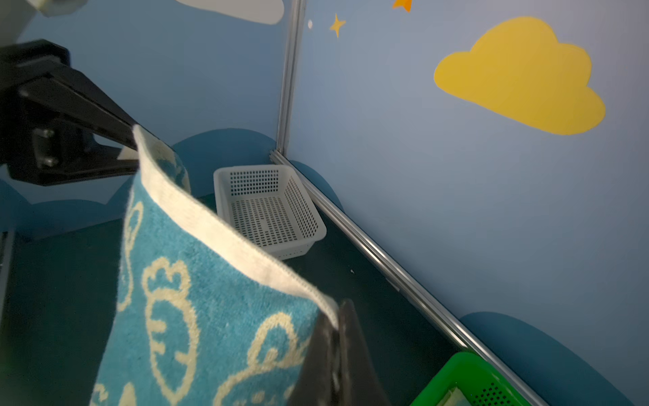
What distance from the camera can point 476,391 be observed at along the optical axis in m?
0.45

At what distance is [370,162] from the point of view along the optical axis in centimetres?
63.7

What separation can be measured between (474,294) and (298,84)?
0.76 meters

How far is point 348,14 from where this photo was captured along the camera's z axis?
584 millimetres

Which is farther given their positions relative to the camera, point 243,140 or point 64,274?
point 243,140

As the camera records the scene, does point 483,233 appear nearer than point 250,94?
Yes

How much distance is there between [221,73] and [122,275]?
68.7 cm

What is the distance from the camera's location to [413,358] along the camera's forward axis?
1.699 ft

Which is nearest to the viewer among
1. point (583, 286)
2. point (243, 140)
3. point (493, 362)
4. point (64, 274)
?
point (583, 286)

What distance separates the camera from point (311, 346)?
7.1 centimetres

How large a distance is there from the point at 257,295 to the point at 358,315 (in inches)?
21.54

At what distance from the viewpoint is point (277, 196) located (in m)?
0.86

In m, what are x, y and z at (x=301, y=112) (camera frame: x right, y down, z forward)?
(-0.088, -0.253, 0.817)

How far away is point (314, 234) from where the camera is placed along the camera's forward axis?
2.199 ft

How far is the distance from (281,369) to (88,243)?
2.534 ft

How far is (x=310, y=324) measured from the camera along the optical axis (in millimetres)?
91

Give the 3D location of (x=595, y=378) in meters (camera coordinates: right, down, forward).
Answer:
(0.457, 0.304, 0.387)

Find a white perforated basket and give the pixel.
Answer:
(267, 210)

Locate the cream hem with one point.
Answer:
(218,231)
